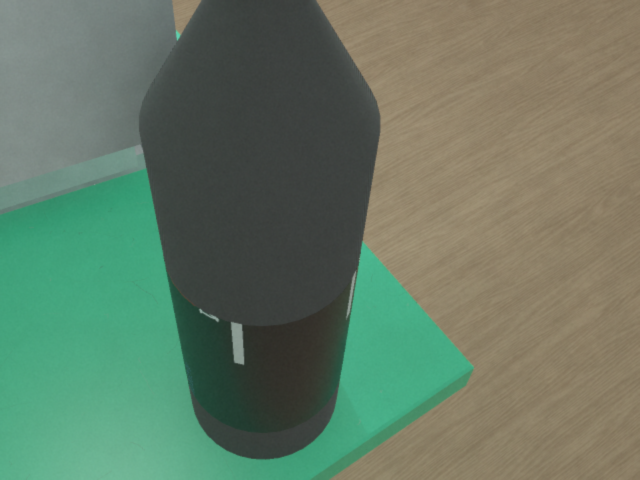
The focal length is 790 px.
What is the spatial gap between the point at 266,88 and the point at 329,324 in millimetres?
136

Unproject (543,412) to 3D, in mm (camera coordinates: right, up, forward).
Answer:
(379, -292, 1338)

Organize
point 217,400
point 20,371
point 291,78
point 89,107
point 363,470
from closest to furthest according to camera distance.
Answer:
point 291,78
point 89,107
point 217,400
point 20,371
point 363,470

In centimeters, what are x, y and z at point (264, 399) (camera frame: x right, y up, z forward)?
(-2.7, -7.8, 38.4)

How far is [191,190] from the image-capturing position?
26.5 centimetres

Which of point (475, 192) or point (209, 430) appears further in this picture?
point (475, 192)

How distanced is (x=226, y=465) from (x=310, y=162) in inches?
9.78

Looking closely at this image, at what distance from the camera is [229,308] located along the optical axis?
0.317 m

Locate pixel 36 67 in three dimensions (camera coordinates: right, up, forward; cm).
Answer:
(-10.2, 6.2, 28.4)

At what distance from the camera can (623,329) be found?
1441 millimetres

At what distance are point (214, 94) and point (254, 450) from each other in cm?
25.2

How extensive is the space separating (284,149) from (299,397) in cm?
17.6

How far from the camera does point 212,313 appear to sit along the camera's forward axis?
1.070 feet

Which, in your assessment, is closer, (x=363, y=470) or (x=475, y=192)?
(x=363, y=470)

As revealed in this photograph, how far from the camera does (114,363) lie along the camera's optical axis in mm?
482

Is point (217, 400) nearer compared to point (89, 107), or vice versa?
point (89, 107)

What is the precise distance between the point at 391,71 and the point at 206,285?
1.570 m

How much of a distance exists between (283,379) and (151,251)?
7.74 inches

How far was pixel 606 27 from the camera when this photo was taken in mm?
1944

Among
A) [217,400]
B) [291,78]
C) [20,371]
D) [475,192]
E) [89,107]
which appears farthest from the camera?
[475,192]

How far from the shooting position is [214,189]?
26.1 cm

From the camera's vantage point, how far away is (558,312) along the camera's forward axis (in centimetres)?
145.6

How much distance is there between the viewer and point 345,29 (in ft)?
6.200
